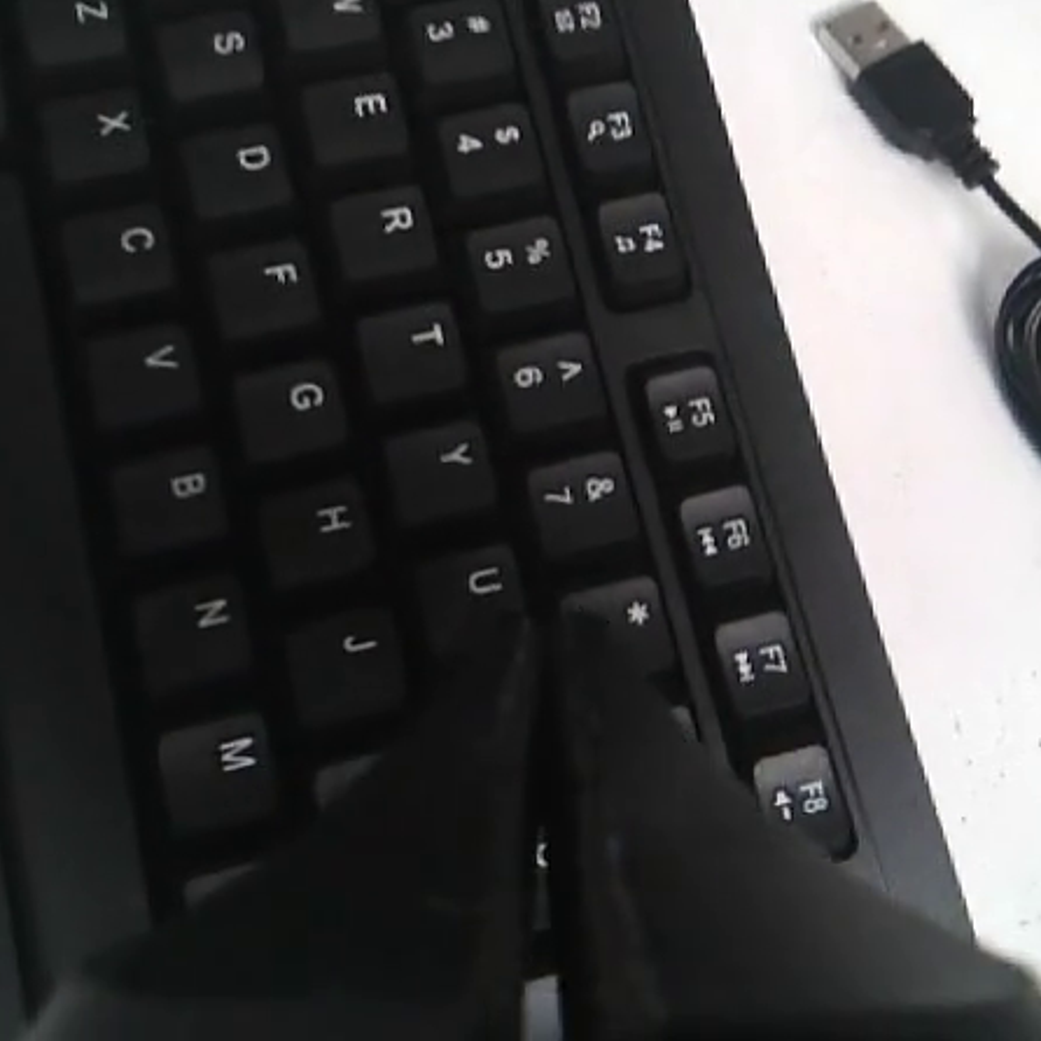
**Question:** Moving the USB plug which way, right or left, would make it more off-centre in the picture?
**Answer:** Right

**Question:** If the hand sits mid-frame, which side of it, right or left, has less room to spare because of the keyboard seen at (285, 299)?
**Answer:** Left

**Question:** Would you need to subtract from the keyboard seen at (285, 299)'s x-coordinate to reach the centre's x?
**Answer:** No

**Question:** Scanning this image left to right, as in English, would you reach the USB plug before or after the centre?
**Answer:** After

